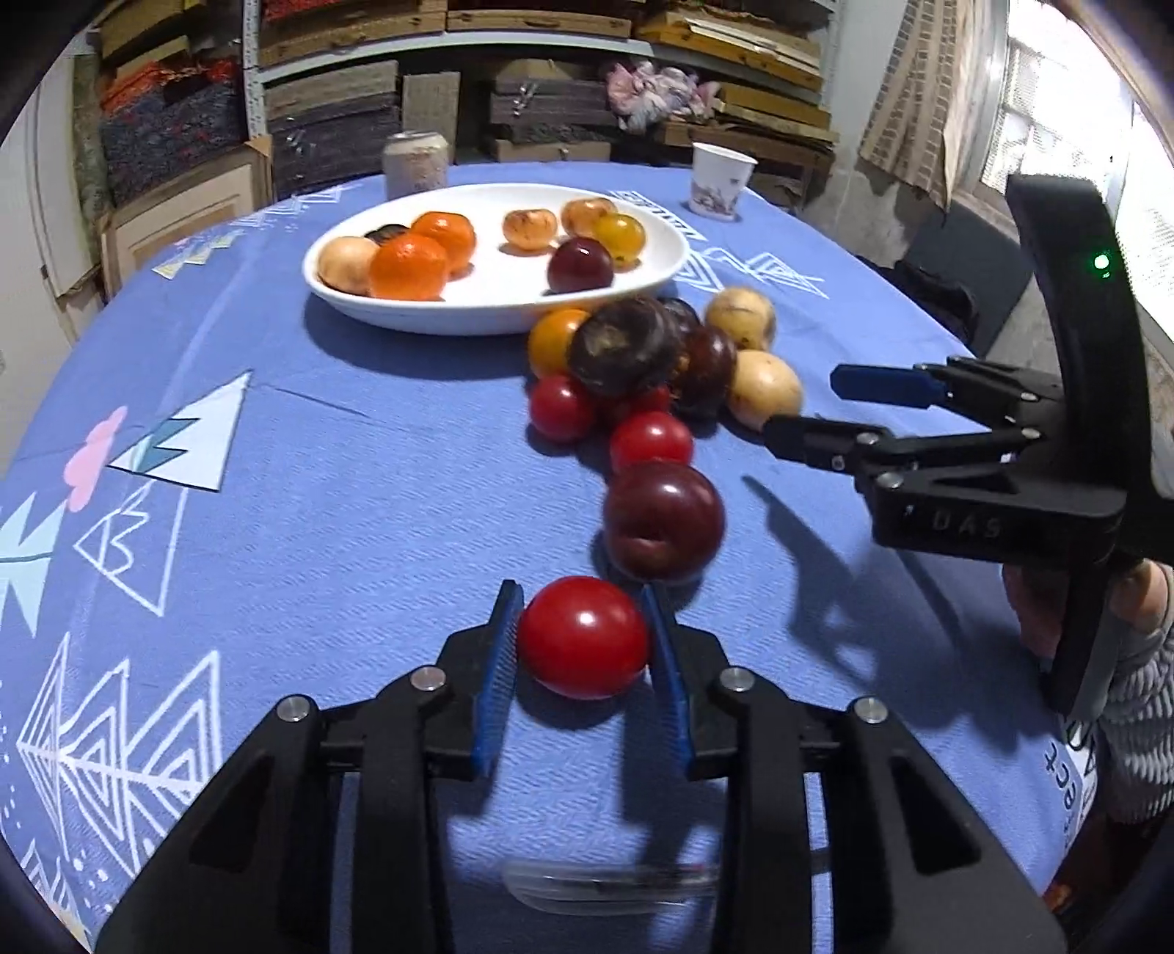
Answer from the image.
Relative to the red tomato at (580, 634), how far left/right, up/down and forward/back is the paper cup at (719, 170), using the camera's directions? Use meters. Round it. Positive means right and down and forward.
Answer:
(0.15, -0.37, 0.29)
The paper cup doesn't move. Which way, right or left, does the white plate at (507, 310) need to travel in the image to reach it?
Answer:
right
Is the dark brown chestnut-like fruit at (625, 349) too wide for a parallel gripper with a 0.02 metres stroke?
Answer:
yes
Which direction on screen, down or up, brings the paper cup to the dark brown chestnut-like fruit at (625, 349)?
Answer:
down
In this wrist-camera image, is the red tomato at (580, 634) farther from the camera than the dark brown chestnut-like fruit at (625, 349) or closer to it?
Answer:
closer
